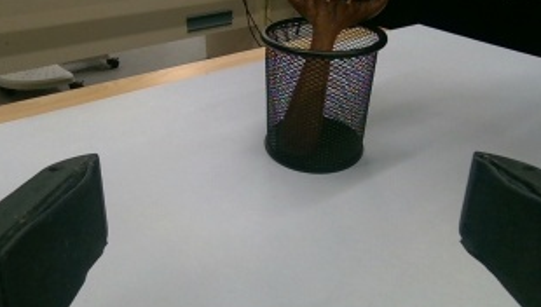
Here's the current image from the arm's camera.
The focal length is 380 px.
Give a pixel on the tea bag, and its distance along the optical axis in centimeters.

no tea bag visible

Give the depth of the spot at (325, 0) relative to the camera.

28.7 centimetres

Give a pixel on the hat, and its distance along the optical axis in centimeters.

not in the image

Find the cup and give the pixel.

(320, 100)

